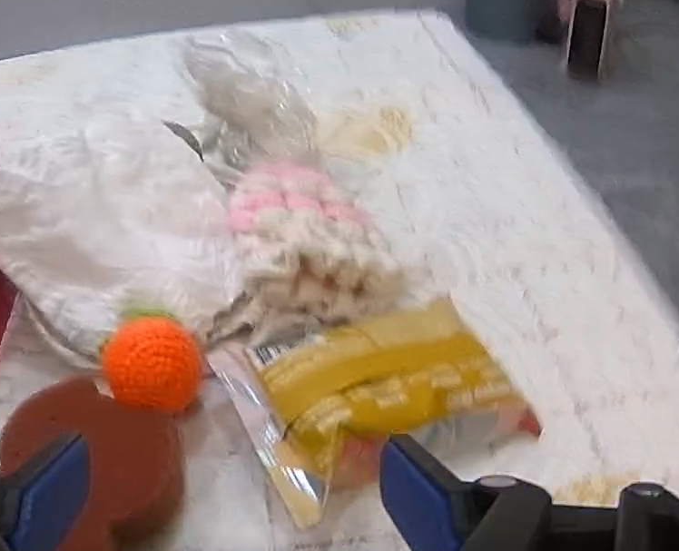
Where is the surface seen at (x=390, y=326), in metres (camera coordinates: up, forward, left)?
(-0.022, 0.294, -0.022)

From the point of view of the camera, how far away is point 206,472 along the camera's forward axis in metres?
0.272

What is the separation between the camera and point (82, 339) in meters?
0.288

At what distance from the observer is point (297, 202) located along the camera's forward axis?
1.071 ft

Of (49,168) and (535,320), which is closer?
(49,168)

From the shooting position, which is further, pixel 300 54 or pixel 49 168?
pixel 300 54

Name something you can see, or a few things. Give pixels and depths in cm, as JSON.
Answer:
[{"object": "yellow packet", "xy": [385, 390], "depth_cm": 26.0}]

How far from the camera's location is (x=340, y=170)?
0.433 metres

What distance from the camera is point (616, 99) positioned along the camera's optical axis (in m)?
1.387

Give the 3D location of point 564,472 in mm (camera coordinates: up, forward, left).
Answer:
(-81, 269, -97)

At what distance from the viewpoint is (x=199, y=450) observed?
0.280m

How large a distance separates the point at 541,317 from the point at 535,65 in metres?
1.337

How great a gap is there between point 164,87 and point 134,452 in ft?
1.230

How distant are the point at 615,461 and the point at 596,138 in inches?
43.80

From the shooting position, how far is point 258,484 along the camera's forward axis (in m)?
0.271

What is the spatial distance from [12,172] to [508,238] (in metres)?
0.265

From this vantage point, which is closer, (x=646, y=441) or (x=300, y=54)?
(x=646, y=441)

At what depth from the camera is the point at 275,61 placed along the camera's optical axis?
366 millimetres
